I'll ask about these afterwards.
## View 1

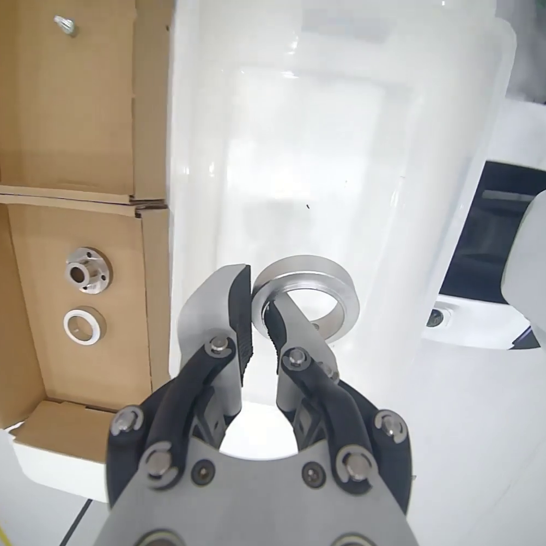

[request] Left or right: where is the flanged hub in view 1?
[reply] left
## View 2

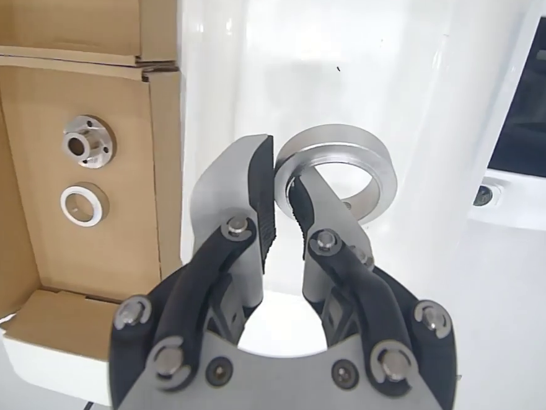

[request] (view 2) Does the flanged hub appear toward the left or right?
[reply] left
